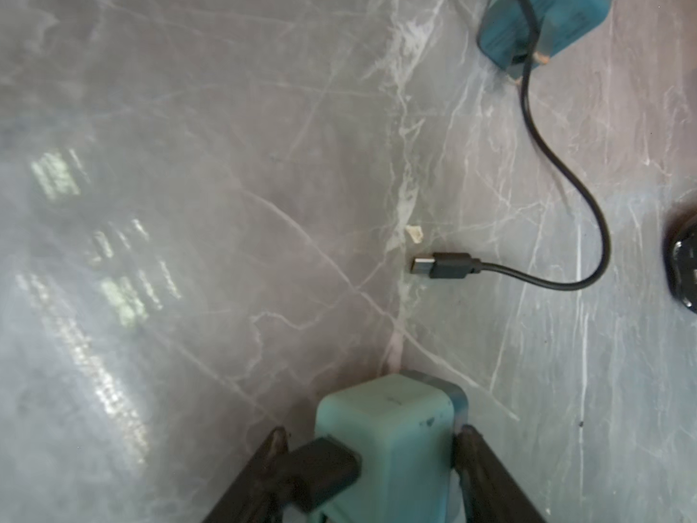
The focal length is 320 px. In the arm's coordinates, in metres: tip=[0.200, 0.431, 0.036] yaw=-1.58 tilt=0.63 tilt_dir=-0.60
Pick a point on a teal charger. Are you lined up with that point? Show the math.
Teal charger: pixel (398, 417)
Going straight down, the gripper lands at: (375, 443)
Error right in the image ≈ -0.001 m
Error up in the image ≈ 0.014 m
Image right, in the arm's axes = (cos(yaw), sin(yaw)) = (cos(-1.58), sin(-1.58)) = (-0.009, -1.000)
Image up, in the arm's axes = (-sin(yaw), cos(yaw)) = (1.000, -0.009)
Move = error right × image right + error up × image up = -0.001 × (-0.009, -1.000) + 0.014 × (1.000, -0.009) = (0.014, 0.001) m
Target = tip + move = (0.200, 0.431) + (0.014, 0.001) = (0.214, 0.432) m
Distance to move = √(0.014² + 0.001²) = 0.014 m
Lined up (within 0.02 m)? 0.014 < 0.02, so yes
